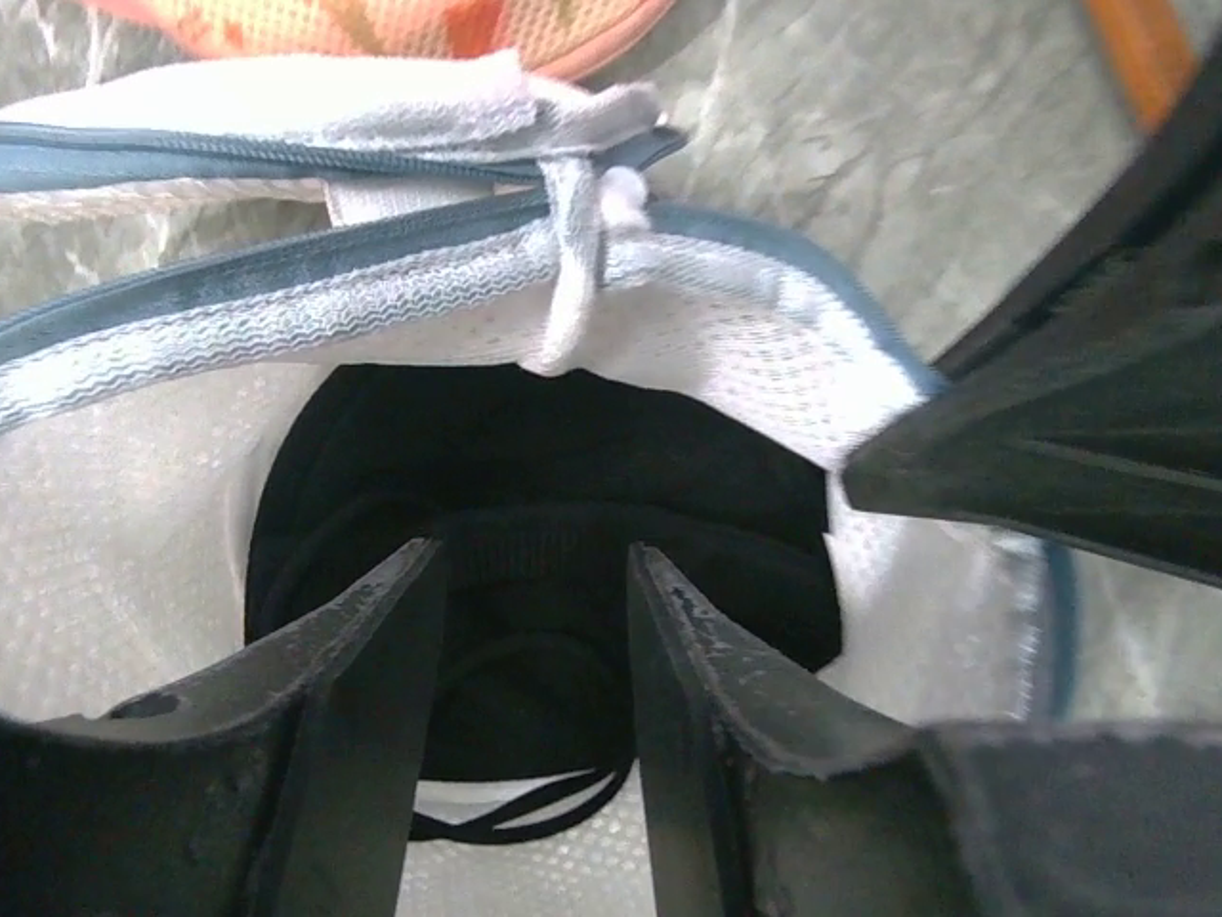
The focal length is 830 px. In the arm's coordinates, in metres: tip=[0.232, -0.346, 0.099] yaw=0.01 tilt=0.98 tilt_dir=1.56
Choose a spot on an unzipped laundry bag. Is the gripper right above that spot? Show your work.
Unzipped laundry bag: at (48, 574)
Spot straight below the gripper: (537, 554)
Error right in the picture ~ -0.079 m
Error up in the picture ~ -0.003 m
Picture right, in the arm's axes = (cos(yaw), sin(yaw)) = (cos(0.01), sin(0.01)) = (1.000, 0.010)
Picture up, in the arm's axes = (-sin(yaw), cos(yaw)) = (-0.010, 1.000)
Move = error right * picture right + error up * picture up = -0.079 * (1.000, 0.010) + (-0.003) * (-0.010, 1.000) = (-0.079, -0.004) m
New position = tip + move = (0.232, -0.346) + (-0.079, -0.004) = (0.153, -0.350) m
Length of the move = sqrt((-0.079)**2 + (-0.004)**2) = 0.079 m
Lined up (within 0.02 m)? 0.079 >= 0.02, so no
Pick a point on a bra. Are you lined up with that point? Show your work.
Bra: at (526, 449)
Spot straight below the gripper: (537, 554)
Error right in the picture ~ -0.004 m
Error up in the picture ~ 0.026 m
Picture right, in the arm's axes = (cos(yaw), sin(yaw)) = (cos(0.01), sin(0.01)) = (1.000, 0.010)
Picture up, in the arm's axes = (-sin(yaw), cos(yaw)) = (-0.010, 1.000)
Move = error right * picture right + error up * picture up = -0.004 * (1.000, 0.010) + 0.026 * (-0.010, 1.000) = (-0.004, 0.026) m
New position = tip + move = (0.232, -0.346) + (-0.004, 0.026) = (0.228, -0.320) m
Length of the move = sqrt((-0.004)**2 + 0.026**2) = 0.026 m
Lined up (within 0.02 m)? 0.026 >= 0.02, so no
